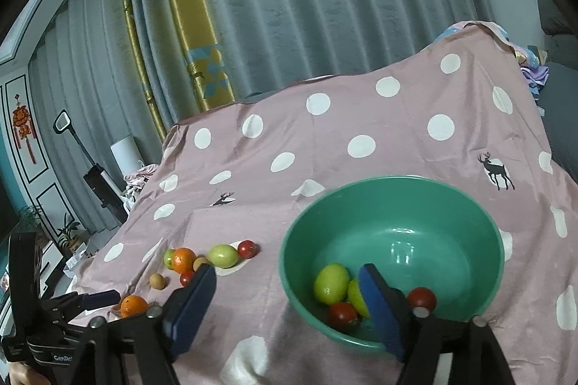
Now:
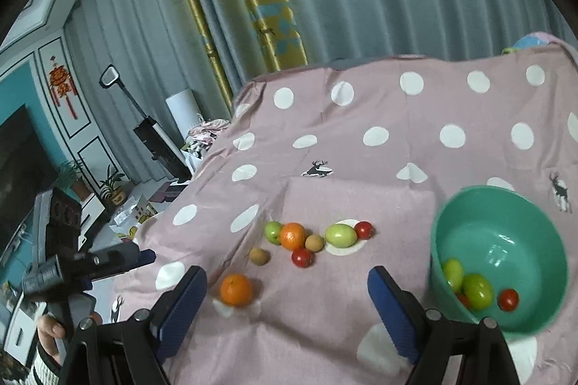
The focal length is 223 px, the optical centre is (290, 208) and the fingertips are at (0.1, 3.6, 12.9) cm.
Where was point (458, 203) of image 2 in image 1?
[336, 204]
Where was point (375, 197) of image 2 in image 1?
[263, 217]
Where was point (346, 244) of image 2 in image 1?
[227, 263]
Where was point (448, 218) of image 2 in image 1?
[328, 222]
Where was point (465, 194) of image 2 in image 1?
[342, 192]
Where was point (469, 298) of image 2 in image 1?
[354, 304]
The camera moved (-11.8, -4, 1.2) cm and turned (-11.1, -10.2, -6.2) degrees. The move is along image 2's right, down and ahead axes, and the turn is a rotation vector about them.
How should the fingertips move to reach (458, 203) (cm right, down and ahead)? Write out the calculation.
Same point in image 1: (336, 204)
Lens distortion: too large to triangulate
Estimated depth ≈ 22.8 cm
Right of the camera ≈ 21.7 cm
Down from the camera ≈ -0.6 cm
Offset = (right, down, depth) - fingertips = (21.7, -0.6, 22.8) - (0.1, 3.6, 12.9) = (21.6, -4.2, 9.9) cm
Would the fingertips close on that exact spot? no
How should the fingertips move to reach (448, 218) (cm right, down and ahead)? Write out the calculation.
Same point in image 1: (328, 222)
Lens distortion: too large to triangulate
Estimated depth ≈ 23.2 cm
Right of the camera ≈ 20.1 cm
Down from the camera ≈ 1.2 cm
Offset = (right, down, depth) - fingertips = (20.1, 1.2, 23.2) - (0.1, 3.6, 12.9) = (20.0, -2.4, 10.3) cm
Would the fingertips close on that exact spot? no
